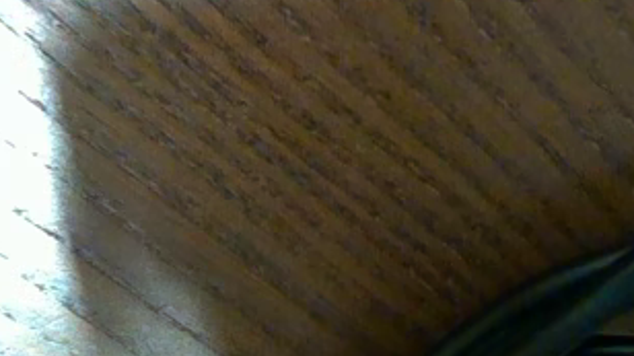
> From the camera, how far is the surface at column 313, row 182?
About 0.075 m.
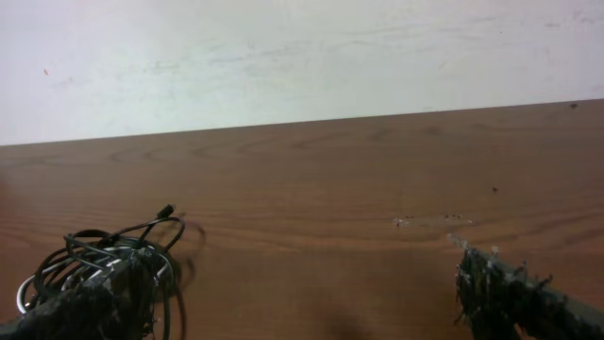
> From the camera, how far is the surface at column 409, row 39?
About 0.495 m.
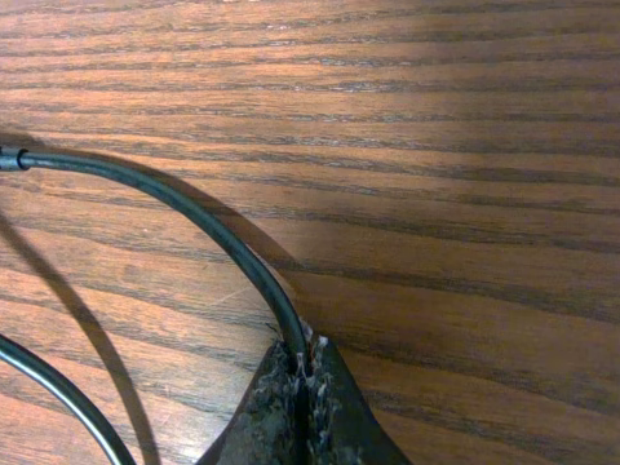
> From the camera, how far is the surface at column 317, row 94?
About 0.106 m.
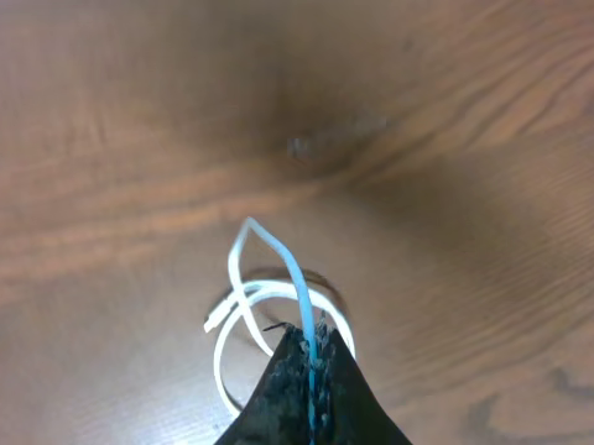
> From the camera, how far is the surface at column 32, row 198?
About 0.282 m.
